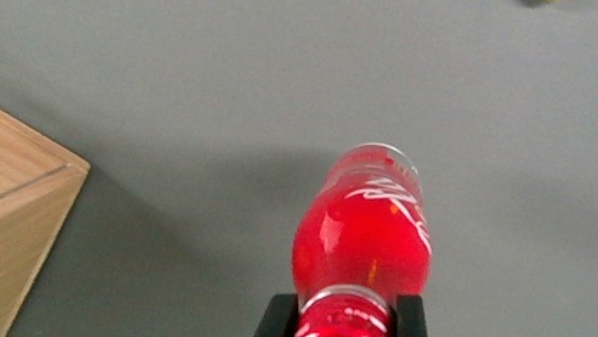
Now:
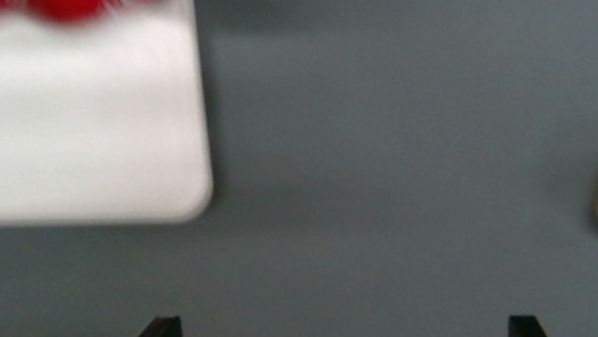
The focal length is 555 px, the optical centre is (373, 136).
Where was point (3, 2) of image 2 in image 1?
out of view
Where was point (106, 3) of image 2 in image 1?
out of view
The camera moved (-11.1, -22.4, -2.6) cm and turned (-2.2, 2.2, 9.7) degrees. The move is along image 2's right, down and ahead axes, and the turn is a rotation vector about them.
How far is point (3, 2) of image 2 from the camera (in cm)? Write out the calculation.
In image 1: out of view, so can't triangulate
Depth by eye ≈ 22.9 cm
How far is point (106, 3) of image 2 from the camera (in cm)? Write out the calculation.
In image 1: out of view, so can't triangulate
Depth by eye ≈ 29.4 cm
